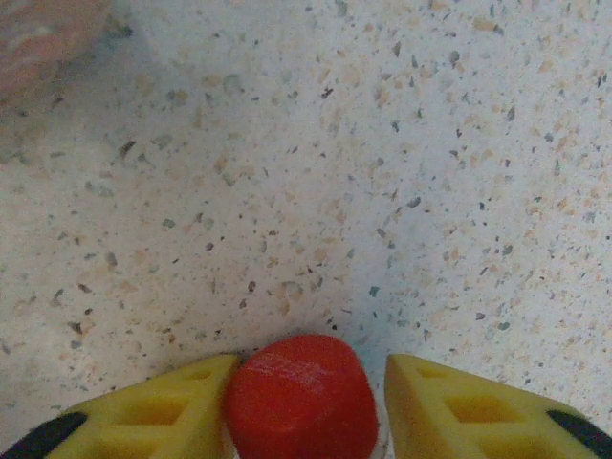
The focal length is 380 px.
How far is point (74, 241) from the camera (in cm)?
7.4
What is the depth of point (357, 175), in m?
0.090
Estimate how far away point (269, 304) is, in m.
0.092
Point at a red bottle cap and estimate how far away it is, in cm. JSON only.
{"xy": [300, 399], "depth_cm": 6.8}
